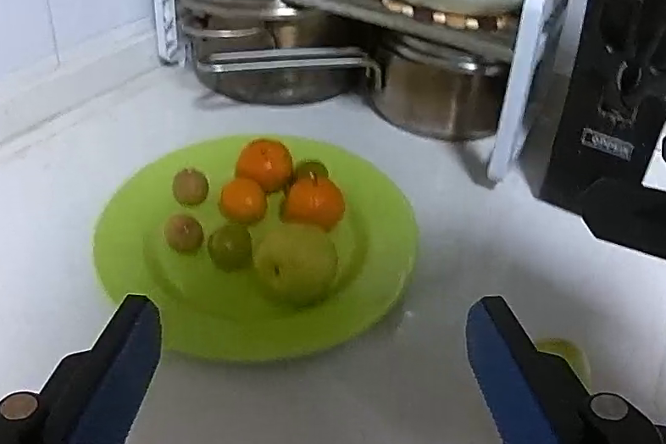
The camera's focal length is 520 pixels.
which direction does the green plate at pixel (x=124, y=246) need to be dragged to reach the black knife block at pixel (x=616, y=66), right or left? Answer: right
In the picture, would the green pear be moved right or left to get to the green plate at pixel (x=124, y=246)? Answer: left
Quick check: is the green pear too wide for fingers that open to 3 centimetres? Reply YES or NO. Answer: YES
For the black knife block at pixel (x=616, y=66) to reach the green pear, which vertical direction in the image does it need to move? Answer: down
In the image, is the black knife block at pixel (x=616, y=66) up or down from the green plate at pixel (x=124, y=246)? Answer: up
